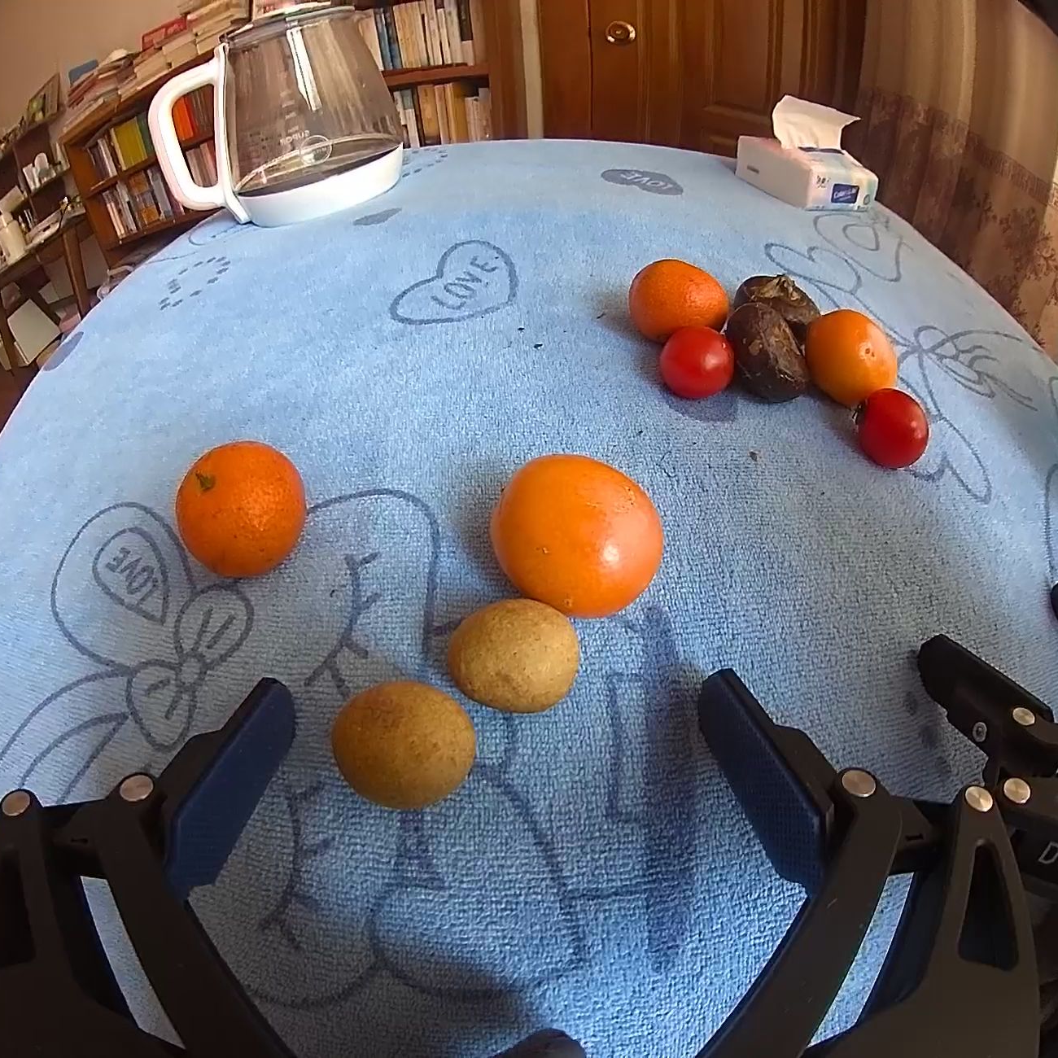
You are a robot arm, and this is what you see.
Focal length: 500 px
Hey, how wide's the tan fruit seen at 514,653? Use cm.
About 2.8 cm
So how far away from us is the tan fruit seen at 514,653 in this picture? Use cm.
About 9.9 cm
